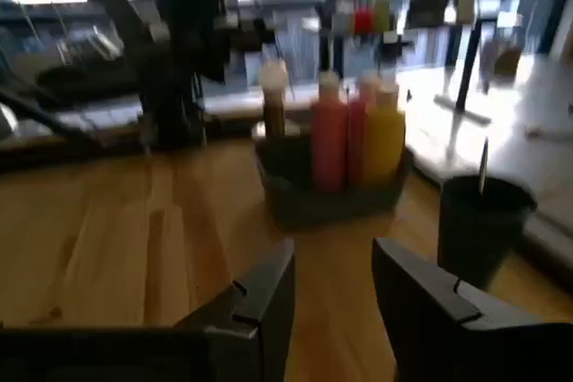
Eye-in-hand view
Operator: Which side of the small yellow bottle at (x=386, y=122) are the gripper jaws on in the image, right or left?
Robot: left
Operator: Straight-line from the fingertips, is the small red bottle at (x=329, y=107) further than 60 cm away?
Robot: no
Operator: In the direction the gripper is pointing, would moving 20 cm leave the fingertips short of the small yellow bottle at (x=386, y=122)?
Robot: yes
